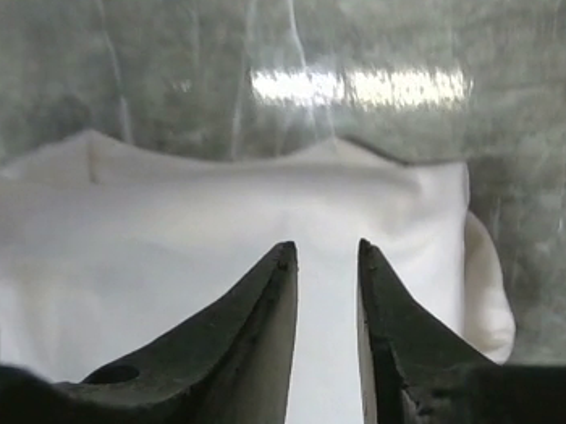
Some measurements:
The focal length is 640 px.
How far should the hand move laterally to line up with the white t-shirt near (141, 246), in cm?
Estimate: 9.8 cm left.
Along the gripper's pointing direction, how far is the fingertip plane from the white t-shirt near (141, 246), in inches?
The white t-shirt near (141, 246): 3.7 in.
